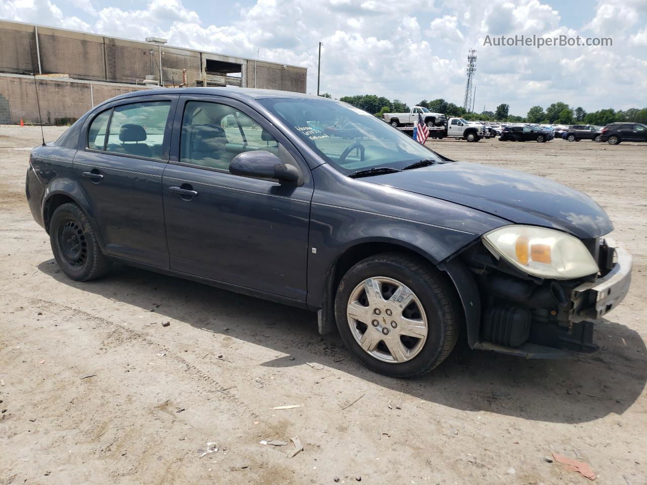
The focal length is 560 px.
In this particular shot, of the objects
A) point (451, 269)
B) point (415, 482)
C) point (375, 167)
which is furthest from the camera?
point (375, 167)

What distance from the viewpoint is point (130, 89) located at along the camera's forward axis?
168ft

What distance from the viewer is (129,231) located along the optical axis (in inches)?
182

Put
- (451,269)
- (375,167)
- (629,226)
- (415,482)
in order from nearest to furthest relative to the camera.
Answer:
(415,482) → (451,269) → (375,167) → (629,226)

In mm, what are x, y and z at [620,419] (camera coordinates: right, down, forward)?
(1647, 981, 3076)

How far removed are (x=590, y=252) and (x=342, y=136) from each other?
1850mm

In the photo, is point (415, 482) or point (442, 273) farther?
point (442, 273)

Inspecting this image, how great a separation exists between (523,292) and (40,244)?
18.9 feet

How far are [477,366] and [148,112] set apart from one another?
326 cm

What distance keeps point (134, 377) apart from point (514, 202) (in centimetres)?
257

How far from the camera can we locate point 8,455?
2.68m

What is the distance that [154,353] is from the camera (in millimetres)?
3809

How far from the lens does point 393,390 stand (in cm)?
336

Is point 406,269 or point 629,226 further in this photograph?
point 629,226

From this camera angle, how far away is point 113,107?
4.97 m

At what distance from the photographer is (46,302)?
4738 millimetres

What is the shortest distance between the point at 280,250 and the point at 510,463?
1.91 m

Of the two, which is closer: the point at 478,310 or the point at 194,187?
the point at 478,310

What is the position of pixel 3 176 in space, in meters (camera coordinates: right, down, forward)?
(-7.11, -1.47, 12.35)

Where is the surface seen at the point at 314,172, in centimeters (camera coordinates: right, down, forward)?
(-6, -46, 369)

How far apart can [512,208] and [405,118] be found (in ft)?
136

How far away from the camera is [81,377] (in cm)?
346

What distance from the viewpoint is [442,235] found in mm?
3180
